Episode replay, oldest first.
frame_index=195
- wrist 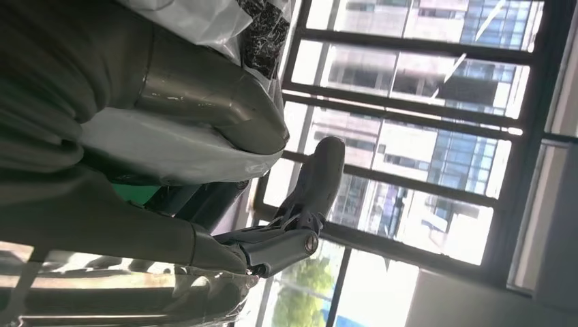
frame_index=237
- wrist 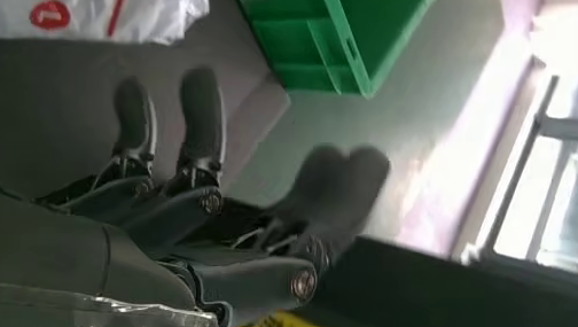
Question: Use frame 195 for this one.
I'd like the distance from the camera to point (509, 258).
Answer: 2.37 m or so.

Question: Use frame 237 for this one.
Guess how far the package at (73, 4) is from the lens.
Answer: The depth is 0.24 m.

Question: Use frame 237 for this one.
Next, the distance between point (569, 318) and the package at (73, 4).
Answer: About 0.26 m.

